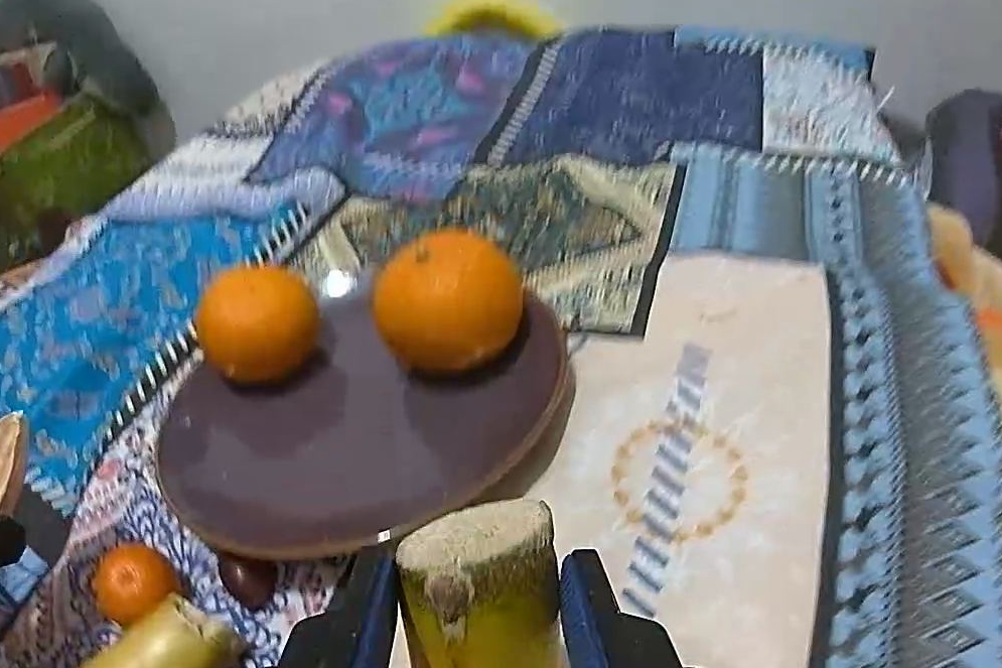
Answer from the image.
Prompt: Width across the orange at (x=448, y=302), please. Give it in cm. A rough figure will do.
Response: 6

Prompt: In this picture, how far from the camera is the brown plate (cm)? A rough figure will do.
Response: 27

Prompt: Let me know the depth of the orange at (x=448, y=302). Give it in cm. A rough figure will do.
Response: 26

